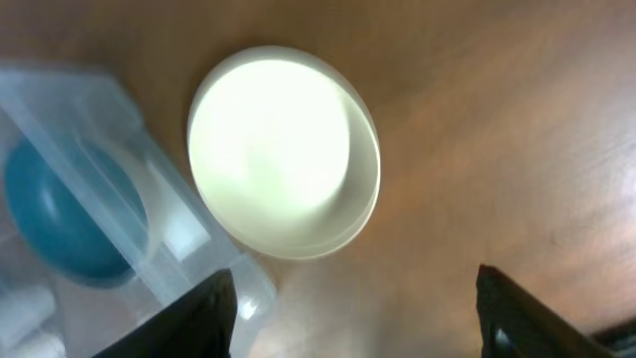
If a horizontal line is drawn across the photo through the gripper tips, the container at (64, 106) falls above it.
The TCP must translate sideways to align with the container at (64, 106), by 282 mm left.
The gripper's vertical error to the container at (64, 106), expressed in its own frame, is 32 mm down.
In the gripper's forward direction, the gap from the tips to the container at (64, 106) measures 268 mm.
